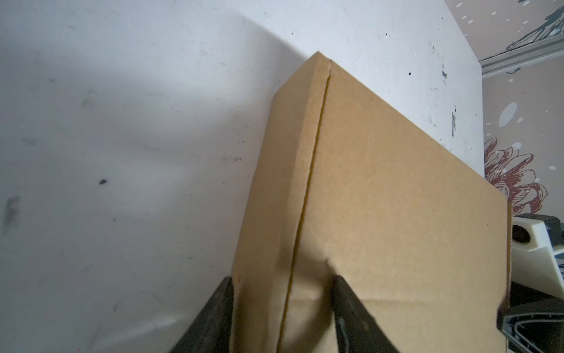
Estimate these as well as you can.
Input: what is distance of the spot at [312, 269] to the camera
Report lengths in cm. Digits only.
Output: 9.0
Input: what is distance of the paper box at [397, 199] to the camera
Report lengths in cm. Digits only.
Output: 12.3
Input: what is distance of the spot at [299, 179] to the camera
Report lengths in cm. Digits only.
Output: 9.1
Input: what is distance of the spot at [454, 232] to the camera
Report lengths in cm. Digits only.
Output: 16.0
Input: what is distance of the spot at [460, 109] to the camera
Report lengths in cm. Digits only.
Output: 42.4
